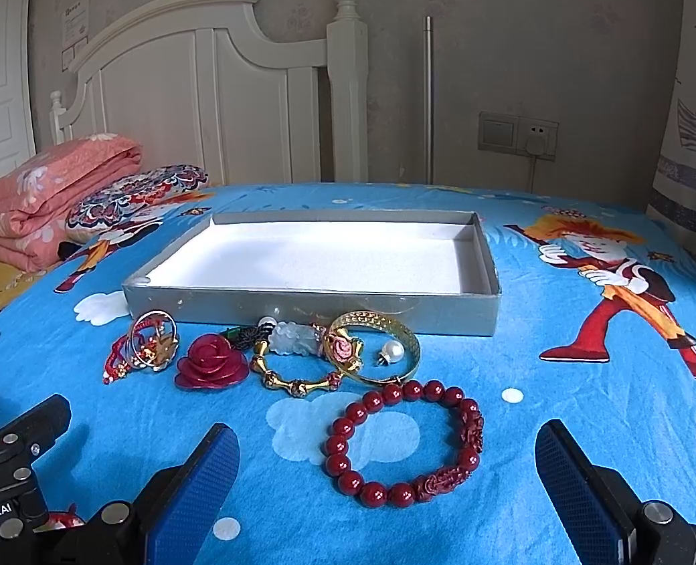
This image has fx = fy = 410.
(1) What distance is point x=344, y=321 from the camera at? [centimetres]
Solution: 26.3 centimetres
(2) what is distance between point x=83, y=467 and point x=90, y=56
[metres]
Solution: 1.659 metres
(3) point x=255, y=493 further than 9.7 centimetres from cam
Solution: yes
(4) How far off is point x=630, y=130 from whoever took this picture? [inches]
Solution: 26.9 inches
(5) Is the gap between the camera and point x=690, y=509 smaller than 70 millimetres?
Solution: no
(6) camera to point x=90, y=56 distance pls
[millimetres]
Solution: 1195 millimetres
